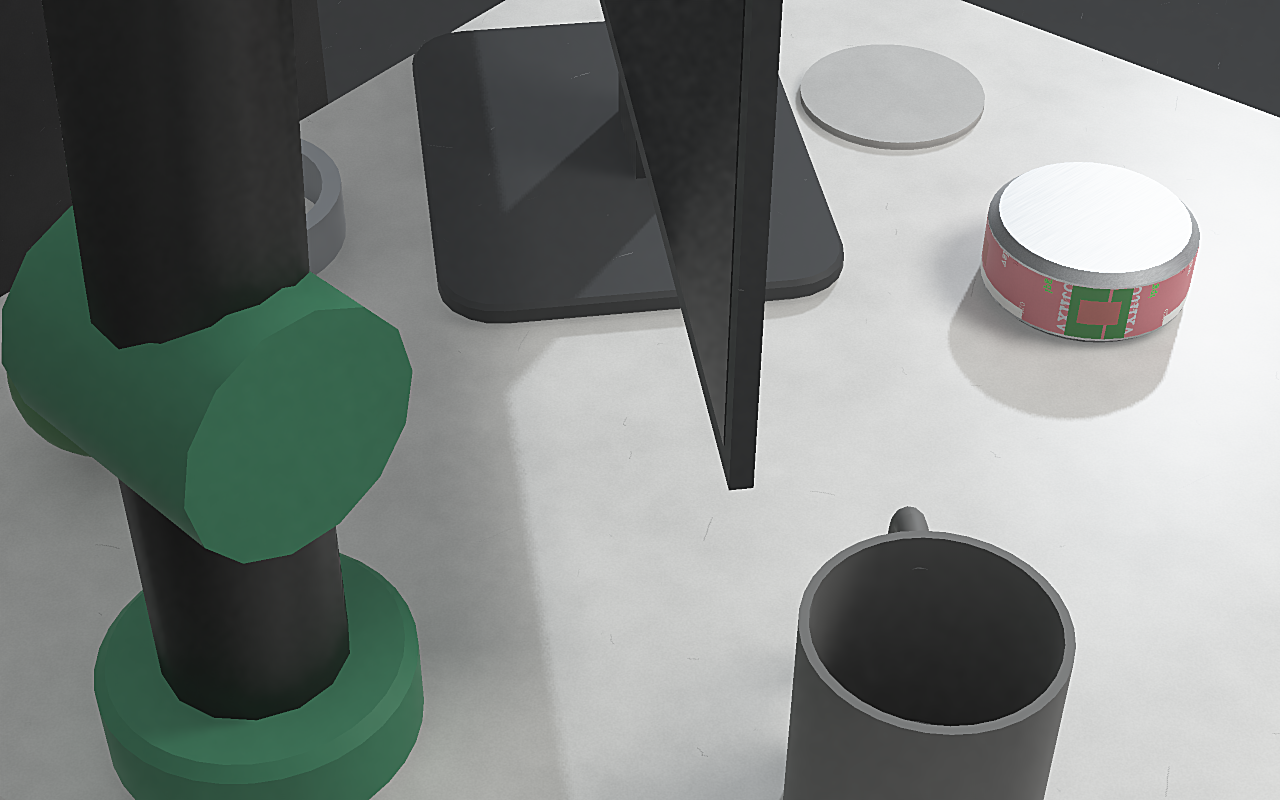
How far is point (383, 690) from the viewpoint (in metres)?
0.618

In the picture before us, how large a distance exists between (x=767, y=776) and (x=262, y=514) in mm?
196

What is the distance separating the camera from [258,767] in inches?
23.48

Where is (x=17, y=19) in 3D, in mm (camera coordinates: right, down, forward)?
(-365, -223, 1175)

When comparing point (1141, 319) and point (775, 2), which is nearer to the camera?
point (775, 2)

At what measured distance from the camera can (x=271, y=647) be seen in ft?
1.942

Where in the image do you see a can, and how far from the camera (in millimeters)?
[1089, 251], 793 millimeters

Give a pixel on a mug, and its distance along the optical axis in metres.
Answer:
(928,665), 0.633 metres

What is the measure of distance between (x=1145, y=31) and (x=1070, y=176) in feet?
5.032

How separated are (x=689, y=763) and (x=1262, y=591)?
216mm

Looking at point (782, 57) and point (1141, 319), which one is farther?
point (782, 57)

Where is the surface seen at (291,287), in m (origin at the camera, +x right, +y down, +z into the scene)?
(-0.091, -0.029, 0.524)

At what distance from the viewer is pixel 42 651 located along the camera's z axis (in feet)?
2.218

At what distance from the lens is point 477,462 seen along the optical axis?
0.749 meters

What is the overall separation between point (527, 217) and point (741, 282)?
28.6 centimetres

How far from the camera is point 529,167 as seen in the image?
34.62 inches

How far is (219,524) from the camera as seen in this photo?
0.526 m

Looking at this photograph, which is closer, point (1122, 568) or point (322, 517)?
point (322, 517)

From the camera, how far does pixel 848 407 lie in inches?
30.48
